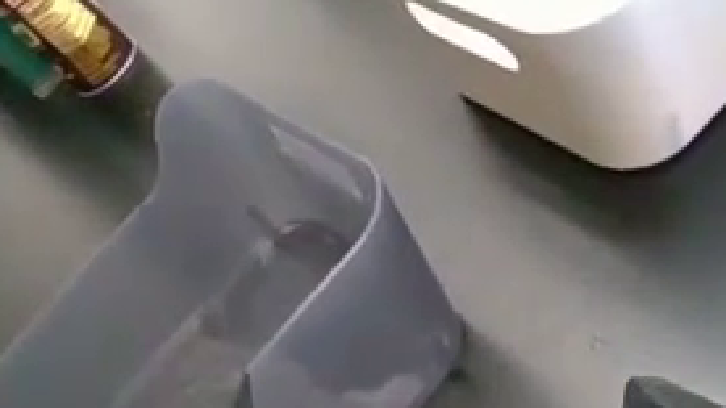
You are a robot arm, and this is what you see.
The spot at (495,96) appears at a camera distance of 13.5 inches.
Of the pair the spot at (616,206) and the spot at (235,14), the one farther out is the spot at (235,14).
From the spot at (443,93) to the spot at (235,14) it is 7.4 inches.
Comparing the spot at (443,93) with the spot at (38,264), the object at greater depth is the spot at (38,264).
Comparing the spot at (290,346) with the spot at (106,53), the object at greater depth is the spot at (106,53).
Going straight from the spot at (106,53) to the spot at (495,96) covers 11.6 inches.
The spot at (38,264) and the spot at (290,346) are 11.3 inches apart.
